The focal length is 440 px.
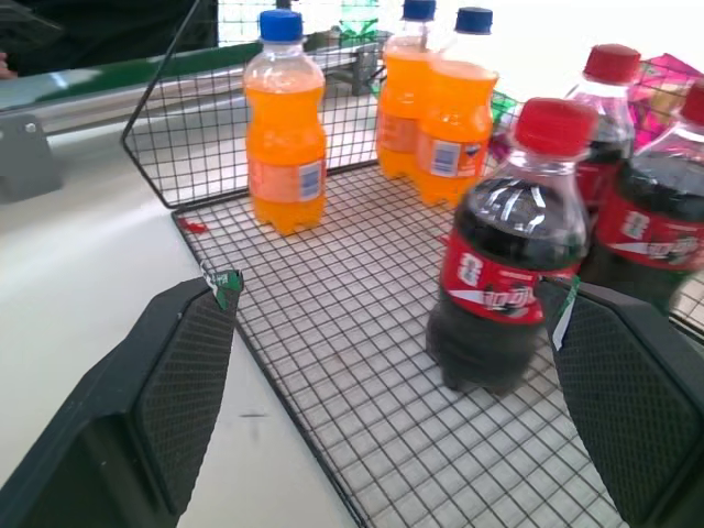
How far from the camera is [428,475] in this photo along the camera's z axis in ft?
0.684

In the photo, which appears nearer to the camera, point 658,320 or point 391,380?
point 658,320

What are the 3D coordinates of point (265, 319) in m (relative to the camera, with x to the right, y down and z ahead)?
(-0.053, 0.037, 0.281)

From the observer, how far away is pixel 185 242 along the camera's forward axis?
0.342m

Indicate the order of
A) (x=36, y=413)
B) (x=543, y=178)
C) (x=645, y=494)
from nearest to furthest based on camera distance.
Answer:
(x=645, y=494) → (x=543, y=178) → (x=36, y=413)

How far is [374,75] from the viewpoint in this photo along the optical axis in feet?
2.089

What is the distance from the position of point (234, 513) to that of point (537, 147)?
20.5 centimetres

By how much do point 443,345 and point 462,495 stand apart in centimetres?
7.4

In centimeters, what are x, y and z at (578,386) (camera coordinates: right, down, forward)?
(4.5, 2.4, 8.3)

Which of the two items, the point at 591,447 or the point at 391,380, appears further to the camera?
the point at 391,380

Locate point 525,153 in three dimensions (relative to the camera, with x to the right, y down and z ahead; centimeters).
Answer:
(7.6, -4.6, 18.4)

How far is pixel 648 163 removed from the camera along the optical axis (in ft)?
0.746

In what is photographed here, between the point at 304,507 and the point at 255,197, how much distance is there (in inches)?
8.85

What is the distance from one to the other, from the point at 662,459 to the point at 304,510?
168 millimetres

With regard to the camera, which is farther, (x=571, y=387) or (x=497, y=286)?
(x=497, y=286)

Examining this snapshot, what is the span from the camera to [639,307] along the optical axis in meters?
0.074

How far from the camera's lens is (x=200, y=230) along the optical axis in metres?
0.353

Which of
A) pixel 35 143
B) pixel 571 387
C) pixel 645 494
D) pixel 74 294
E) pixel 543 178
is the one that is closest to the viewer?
pixel 645 494

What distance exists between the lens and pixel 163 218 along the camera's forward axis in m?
0.366

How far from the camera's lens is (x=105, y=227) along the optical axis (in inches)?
13.84

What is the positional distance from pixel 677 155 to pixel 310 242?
23.9cm

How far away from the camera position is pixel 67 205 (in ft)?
1.231

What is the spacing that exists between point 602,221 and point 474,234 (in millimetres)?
108
